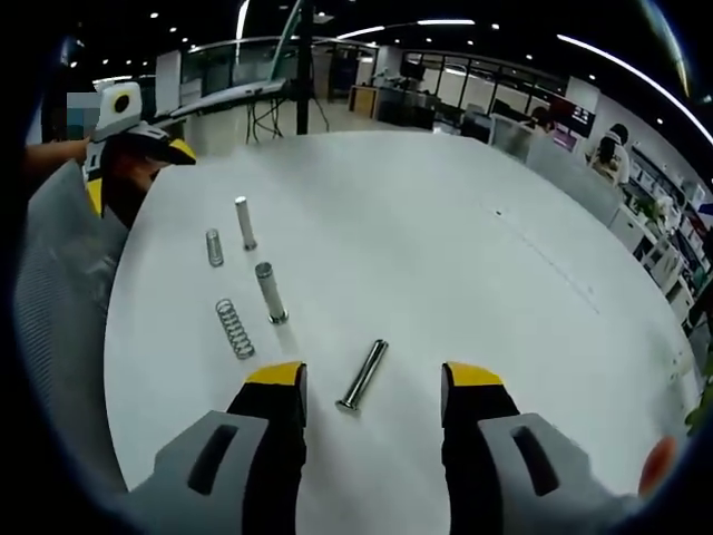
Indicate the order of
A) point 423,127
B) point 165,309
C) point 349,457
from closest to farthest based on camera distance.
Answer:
point 349,457 → point 165,309 → point 423,127

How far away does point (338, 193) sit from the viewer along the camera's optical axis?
0.34m

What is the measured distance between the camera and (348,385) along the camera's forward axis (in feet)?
0.49

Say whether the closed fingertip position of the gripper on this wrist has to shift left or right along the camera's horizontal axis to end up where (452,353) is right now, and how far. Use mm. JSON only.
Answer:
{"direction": "right", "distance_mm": 67}

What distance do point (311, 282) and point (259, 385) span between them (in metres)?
0.14

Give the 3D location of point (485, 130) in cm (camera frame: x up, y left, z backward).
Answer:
(200.3, -180.1, -282.7)

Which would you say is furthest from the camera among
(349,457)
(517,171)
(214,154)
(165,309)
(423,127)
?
(423,127)

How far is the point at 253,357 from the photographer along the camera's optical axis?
0.15 meters

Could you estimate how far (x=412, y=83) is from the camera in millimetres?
3767

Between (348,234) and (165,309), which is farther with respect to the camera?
(348,234)

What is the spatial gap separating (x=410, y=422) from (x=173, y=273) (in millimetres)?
264

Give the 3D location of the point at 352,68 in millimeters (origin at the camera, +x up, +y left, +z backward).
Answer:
(4303, 286, -3897)

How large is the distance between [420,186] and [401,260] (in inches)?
8.22

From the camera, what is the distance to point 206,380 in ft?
0.42

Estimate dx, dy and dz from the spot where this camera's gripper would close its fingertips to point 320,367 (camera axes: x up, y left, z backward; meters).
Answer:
(-0.012, 0.036, -0.030)

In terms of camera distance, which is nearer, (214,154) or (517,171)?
(214,154)

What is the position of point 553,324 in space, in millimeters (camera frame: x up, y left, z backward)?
(-70, -215, -202)

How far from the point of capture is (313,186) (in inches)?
13.73

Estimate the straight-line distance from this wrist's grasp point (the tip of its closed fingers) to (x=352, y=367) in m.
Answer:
0.04

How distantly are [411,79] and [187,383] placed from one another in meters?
5.32

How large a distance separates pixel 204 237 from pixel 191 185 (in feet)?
0.65

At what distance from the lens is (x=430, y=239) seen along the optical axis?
284 millimetres

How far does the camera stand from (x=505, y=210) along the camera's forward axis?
392mm

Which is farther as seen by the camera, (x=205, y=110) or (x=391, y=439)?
(x=205, y=110)

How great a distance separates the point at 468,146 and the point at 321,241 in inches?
30.64

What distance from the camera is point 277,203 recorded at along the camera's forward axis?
305 millimetres

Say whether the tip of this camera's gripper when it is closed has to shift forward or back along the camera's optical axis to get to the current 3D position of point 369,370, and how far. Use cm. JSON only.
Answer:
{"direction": "forward", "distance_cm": 2.7}
